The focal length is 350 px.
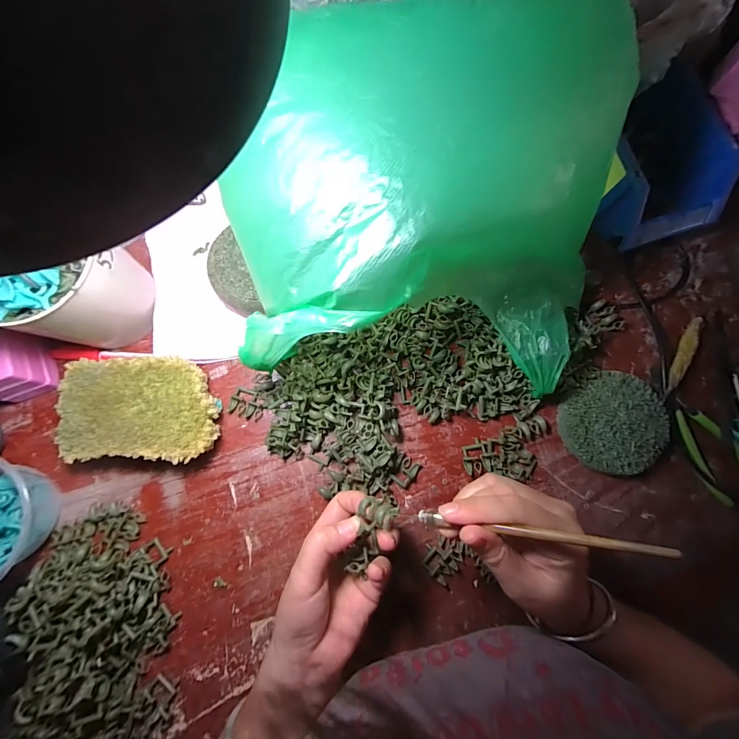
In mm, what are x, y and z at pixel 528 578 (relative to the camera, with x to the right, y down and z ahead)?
(103, 135, 227)

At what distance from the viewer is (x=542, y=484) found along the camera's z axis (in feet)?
1.199

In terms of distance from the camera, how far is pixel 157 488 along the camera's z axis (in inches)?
13.74

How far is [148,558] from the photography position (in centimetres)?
32.6

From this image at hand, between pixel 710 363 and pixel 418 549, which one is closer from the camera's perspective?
pixel 418 549

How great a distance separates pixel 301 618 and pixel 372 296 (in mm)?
229

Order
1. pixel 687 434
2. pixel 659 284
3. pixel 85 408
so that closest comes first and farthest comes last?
pixel 85 408, pixel 687 434, pixel 659 284

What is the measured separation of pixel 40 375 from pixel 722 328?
0.727m

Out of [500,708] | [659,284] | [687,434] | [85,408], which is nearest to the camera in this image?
[500,708]

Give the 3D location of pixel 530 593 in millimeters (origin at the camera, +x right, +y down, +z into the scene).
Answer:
(103, 143, 224)

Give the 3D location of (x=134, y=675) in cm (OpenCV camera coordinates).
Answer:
(-20.7, 27.0, 31.0)

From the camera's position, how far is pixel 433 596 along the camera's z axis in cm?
33.9

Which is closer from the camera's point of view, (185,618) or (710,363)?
(185,618)

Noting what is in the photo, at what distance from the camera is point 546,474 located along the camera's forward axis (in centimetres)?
36.7

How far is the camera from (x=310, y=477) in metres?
0.355

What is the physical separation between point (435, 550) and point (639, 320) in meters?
0.346

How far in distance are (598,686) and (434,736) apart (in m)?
0.110

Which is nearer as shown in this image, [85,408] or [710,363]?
[85,408]

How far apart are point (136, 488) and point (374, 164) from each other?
0.361m

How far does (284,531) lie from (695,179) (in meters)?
0.593

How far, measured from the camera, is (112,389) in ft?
1.057

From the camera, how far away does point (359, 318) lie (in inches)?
8.95

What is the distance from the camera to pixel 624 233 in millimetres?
382
